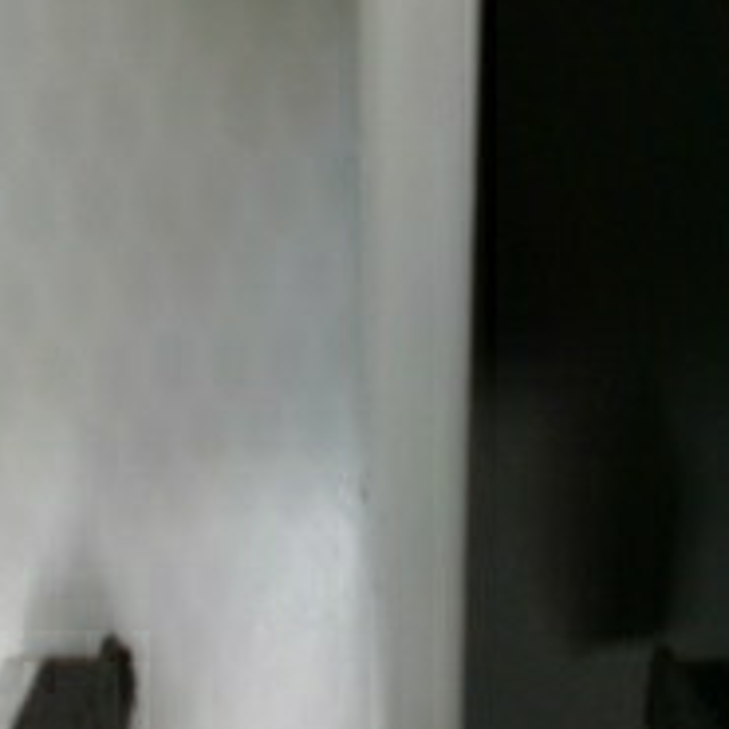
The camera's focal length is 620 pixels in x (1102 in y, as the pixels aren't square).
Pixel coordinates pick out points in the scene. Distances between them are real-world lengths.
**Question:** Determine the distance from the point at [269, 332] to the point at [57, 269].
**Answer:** about 0.027 meters

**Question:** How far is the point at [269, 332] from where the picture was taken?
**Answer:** about 0.083 meters

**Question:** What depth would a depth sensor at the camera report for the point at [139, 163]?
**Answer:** about 0.077 meters

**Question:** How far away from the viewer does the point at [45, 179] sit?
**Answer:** about 0.076 meters

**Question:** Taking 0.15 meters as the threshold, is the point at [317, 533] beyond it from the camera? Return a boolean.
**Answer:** false

